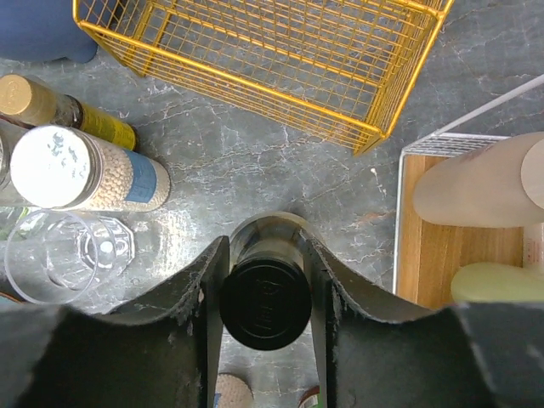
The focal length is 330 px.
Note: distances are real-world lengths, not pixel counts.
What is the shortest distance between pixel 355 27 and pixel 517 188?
0.822 feet

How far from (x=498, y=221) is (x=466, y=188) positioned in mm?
31

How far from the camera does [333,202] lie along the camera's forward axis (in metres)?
0.358

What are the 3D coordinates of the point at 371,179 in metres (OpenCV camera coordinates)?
(0.108, -0.026, 0.356)

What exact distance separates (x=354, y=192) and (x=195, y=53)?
233 millimetres

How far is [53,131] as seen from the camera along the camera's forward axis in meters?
0.219

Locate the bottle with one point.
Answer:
(265, 306)

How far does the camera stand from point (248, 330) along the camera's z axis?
11.0 cm

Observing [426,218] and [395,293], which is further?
[395,293]

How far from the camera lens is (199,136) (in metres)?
0.368

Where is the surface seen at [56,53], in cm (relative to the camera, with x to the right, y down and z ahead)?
(-22.1, -15.6, 33.9)

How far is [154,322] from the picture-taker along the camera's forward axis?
0.053 m

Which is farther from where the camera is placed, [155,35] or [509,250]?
[155,35]

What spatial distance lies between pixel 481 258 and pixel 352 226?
5.22 inches

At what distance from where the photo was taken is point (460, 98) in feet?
1.162

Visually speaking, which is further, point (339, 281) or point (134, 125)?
point (134, 125)

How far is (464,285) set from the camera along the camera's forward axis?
1.036 feet

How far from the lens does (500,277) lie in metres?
0.287
